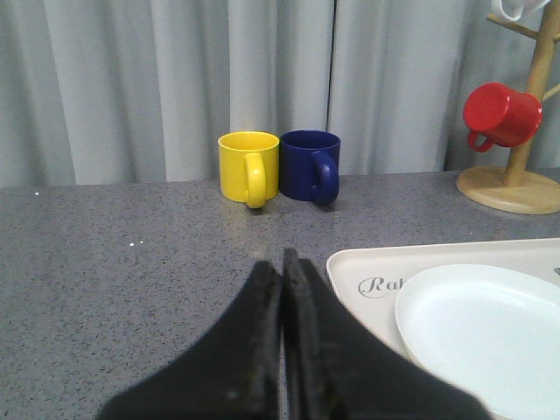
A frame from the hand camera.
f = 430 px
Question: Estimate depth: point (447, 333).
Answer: About 38.0 cm.

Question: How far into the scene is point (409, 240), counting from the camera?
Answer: About 52.6 cm.

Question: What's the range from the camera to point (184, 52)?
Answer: About 60.9 cm.

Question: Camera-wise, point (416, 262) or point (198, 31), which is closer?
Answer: Point (416, 262).

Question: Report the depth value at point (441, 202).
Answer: About 61.7 cm.

